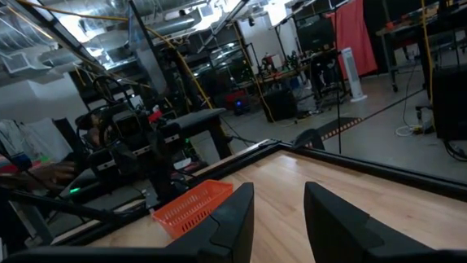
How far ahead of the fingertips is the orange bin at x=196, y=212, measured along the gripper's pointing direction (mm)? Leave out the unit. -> 331
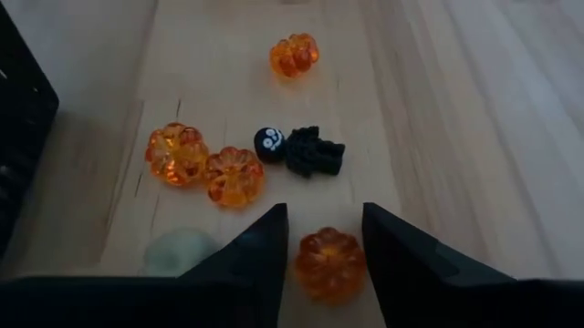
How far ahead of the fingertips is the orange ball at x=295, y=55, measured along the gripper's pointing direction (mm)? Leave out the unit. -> 46
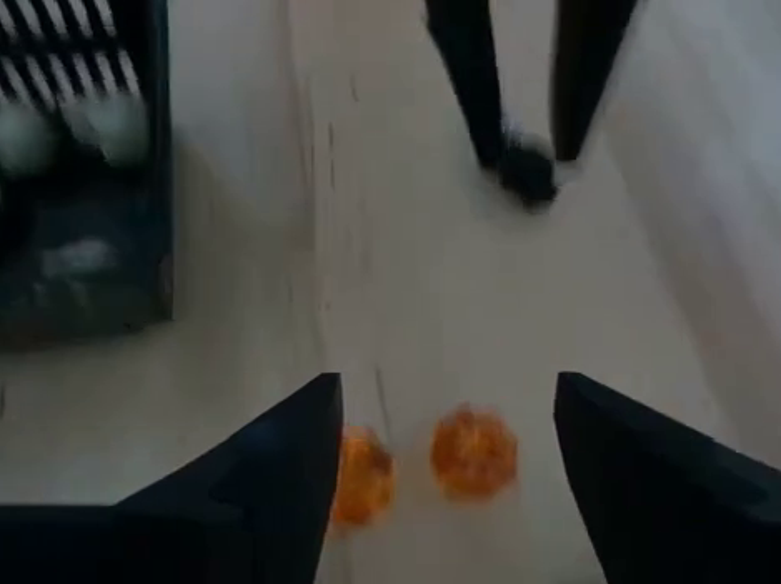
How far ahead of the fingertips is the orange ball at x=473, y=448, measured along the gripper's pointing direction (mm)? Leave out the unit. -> 26
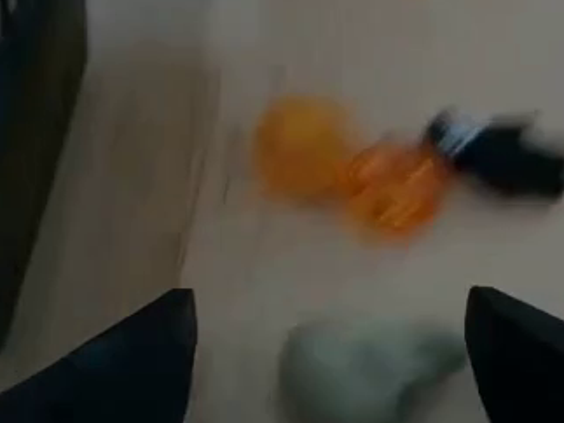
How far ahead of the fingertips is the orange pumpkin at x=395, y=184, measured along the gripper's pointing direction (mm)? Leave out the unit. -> 26
